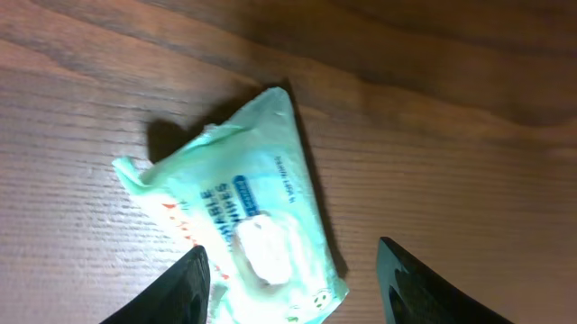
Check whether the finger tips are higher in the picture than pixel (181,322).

Yes.

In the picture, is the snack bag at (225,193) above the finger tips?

Yes.

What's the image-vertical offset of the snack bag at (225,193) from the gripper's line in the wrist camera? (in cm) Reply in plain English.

1.5 cm up.

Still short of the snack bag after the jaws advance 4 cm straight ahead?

No

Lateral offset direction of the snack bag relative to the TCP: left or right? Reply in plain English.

Hmm, left.

